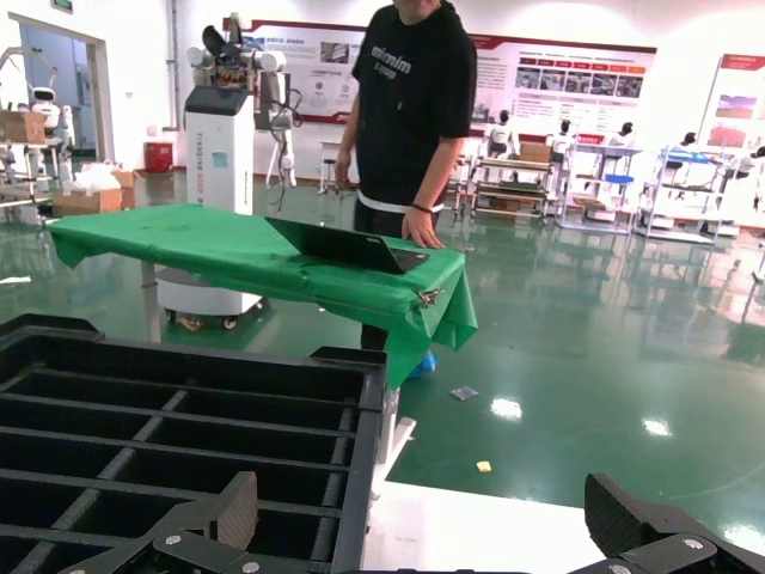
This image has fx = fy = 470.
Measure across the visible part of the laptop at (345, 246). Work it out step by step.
Real span ≈ 39.4 cm
Edge pixels: (281, 234), (424, 262)
Span in the image = √((424 - 281)² + (262 - 234)²) = 146 px
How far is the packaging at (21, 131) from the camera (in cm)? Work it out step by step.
Real span ≈ 25.1 cm
Edge pixels: (21, 143), (23, 113)
Span in the image = √((23 - 21)² + (143 - 113)²) = 30 px
Depth = focal length × real span / span in the image = 470 × 25.1 / 30 = 393.2 cm
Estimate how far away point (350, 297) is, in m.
1.082
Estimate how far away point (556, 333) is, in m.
2.801
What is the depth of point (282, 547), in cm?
27.9
